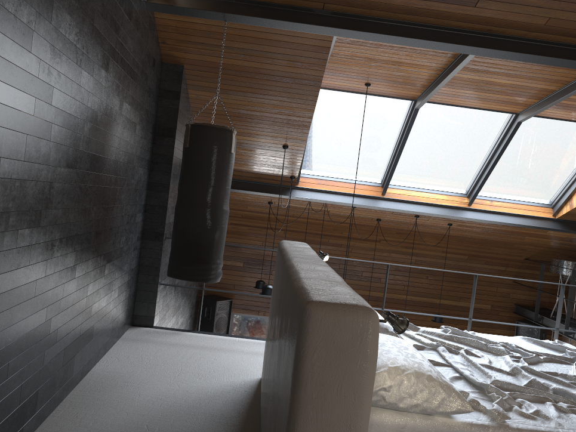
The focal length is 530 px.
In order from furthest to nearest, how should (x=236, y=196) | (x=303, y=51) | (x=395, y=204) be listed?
(x=236, y=196), (x=395, y=204), (x=303, y=51)

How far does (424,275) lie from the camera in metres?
10.1

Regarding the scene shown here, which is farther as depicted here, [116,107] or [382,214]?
[382,214]

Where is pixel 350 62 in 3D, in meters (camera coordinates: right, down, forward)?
(0.67, -1.65, 5.69)

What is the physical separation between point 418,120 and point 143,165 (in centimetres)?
380

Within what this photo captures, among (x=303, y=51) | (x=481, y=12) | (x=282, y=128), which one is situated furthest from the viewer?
(x=282, y=128)

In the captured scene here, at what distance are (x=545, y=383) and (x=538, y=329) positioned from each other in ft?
25.3

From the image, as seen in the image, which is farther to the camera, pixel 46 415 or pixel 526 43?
pixel 526 43

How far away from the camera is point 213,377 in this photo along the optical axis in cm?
406

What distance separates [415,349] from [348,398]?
3.28ft

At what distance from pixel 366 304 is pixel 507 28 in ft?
11.8

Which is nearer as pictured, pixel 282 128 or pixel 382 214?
pixel 282 128

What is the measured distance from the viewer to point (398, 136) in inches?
283

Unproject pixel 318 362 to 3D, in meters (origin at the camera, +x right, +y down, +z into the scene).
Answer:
(0.09, 0.44, 1.59)

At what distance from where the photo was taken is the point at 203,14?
4.27 meters

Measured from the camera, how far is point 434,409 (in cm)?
208

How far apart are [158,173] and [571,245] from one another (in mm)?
7200

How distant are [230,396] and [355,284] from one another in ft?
21.6

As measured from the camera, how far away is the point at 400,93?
6.46 metres

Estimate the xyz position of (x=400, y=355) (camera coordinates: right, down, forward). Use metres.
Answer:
(0.49, 0.61, 2.31)

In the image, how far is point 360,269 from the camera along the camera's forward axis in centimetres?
1007

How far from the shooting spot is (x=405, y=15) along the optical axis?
4304 mm

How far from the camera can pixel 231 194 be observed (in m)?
8.30
